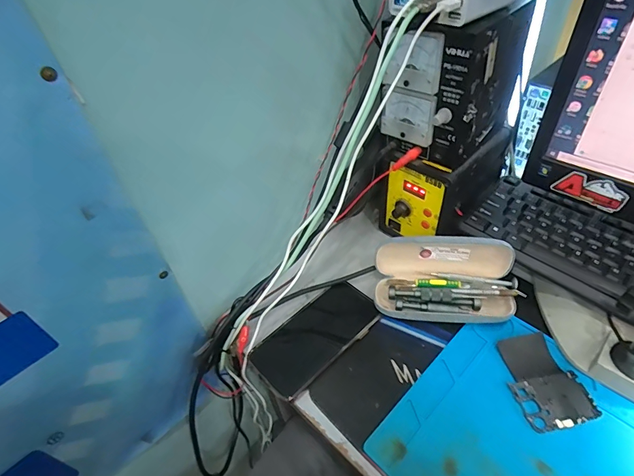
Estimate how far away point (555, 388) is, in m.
0.387
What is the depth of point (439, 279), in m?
0.420
